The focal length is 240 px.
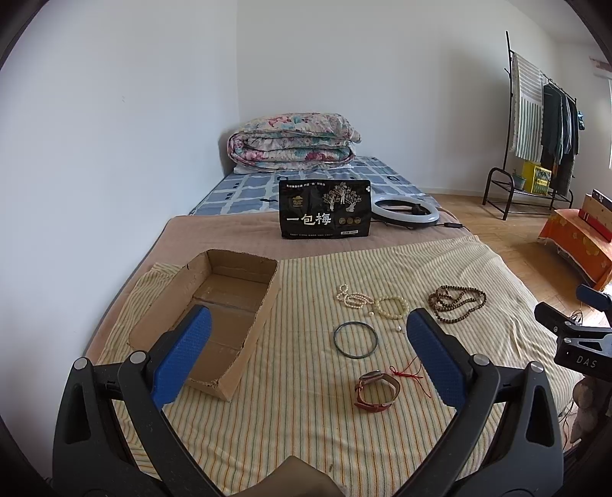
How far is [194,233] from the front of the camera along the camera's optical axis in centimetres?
64.1

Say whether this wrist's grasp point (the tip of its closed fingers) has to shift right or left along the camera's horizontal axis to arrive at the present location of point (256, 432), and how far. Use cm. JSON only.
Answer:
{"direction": "left", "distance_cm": 6.2}

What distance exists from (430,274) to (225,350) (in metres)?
0.428

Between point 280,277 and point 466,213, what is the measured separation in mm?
1684

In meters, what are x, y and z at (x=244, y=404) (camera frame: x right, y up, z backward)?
(-0.083, -0.217, -0.250)

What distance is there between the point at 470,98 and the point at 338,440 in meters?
2.401

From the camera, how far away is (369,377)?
0.266 metres

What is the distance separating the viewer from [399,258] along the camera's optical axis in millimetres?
519

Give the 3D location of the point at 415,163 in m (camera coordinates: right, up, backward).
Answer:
(0.905, 0.656, -1.759)

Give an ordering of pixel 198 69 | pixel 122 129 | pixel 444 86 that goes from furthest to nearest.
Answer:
pixel 444 86 → pixel 198 69 → pixel 122 129

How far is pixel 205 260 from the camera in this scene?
451mm

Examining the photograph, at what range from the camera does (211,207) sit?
0.854 meters

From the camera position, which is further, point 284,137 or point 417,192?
point 284,137

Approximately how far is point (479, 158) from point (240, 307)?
237.9cm

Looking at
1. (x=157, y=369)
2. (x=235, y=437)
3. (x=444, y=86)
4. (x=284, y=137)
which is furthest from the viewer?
(x=444, y=86)

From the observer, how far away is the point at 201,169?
37.86 inches

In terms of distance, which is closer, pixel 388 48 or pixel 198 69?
pixel 198 69

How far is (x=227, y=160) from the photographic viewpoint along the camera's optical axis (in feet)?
4.386

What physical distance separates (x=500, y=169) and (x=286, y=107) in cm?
179.6

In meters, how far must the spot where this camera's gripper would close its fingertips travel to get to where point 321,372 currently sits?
0.223

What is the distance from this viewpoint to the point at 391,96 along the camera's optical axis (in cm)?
148.4

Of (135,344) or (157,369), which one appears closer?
(157,369)

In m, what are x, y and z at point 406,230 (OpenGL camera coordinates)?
(0.286, 0.031, -0.644)

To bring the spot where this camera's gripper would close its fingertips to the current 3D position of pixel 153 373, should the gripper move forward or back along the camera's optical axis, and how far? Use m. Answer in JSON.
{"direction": "back", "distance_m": 0.071}

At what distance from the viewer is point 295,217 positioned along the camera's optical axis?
1.940ft

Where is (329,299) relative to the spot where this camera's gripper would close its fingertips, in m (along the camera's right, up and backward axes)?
(0.040, -0.071, -0.290)

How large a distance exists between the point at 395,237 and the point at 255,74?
153.7 cm
